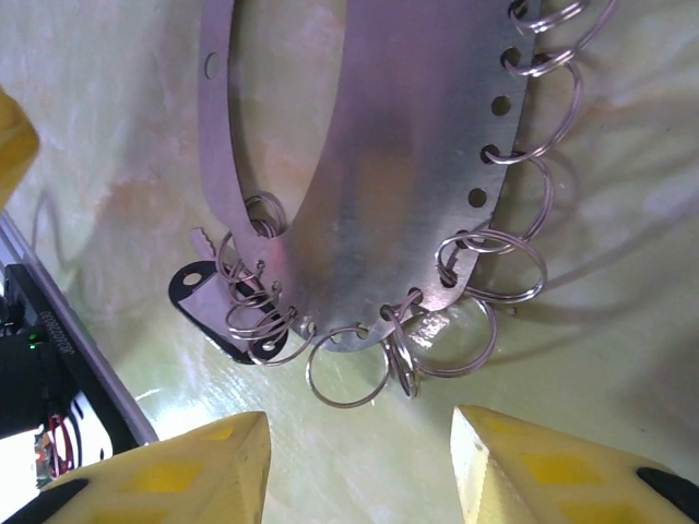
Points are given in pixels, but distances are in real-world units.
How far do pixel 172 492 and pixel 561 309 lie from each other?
3.12 inches

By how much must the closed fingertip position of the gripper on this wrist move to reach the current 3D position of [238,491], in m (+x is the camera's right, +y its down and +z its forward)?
(-0.021, 0.003, -0.021)

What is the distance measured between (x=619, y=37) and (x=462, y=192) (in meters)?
0.04

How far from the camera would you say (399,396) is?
11.6 cm

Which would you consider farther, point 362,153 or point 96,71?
point 96,71

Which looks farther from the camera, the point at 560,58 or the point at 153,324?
the point at 153,324

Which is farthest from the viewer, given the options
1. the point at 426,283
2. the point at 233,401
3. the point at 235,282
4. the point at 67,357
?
the point at 67,357

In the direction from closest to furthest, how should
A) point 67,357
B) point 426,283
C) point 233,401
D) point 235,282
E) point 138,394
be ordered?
1. point 426,283
2. point 235,282
3. point 233,401
4. point 138,394
5. point 67,357

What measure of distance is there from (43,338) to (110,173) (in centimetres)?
13.1

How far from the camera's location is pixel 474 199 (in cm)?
9.9

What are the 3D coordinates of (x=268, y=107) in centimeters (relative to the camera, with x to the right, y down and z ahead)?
(-2.8, -5.2, 14.1)

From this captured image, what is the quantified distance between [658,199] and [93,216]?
258 mm

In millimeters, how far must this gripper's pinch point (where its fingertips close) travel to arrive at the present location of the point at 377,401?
29

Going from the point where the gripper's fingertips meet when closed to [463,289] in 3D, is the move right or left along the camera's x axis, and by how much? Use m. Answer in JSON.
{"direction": "right", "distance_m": 0.024}

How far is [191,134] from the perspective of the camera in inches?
6.72

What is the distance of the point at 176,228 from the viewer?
0.18 meters

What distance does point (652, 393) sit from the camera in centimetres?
8.0

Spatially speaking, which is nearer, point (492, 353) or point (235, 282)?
point (492, 353)

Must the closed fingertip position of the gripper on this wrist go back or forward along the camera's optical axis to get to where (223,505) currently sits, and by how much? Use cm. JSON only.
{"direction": "back", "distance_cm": 2.8}

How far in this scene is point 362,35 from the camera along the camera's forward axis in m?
0.12

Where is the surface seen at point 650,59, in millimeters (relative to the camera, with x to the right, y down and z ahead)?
(54, -37, 77)

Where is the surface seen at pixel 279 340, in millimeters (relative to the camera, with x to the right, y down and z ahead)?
(-24, 25, 137)

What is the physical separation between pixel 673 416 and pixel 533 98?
6.8cm

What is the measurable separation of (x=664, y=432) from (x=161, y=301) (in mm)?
188

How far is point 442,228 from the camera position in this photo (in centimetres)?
10.4

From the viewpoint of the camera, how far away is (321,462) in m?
0.14

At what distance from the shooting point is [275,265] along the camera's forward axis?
0.14 metres
